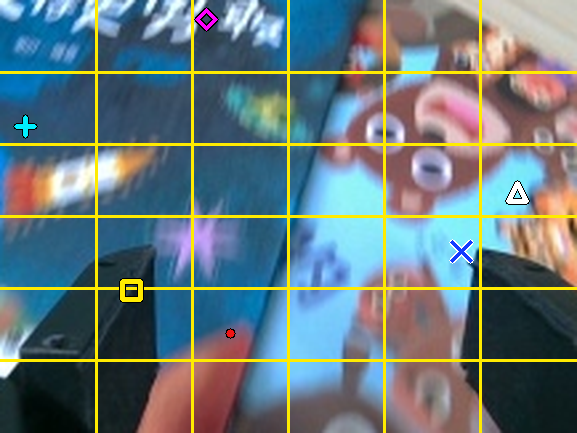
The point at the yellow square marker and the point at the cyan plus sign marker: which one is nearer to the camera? Pretty sure it's the point at the yellow square marker.
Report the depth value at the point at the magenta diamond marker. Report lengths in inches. I'd estimate 7.7in.
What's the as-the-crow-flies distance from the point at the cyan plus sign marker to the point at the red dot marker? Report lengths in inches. Somewhere around 3.5in.
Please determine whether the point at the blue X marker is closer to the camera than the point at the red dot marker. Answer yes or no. No
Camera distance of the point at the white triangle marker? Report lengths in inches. Around 6.4in.
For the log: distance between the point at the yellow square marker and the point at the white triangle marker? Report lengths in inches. I'd say 4.7in.
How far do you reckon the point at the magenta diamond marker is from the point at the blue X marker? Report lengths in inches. I'd say 4.4in.
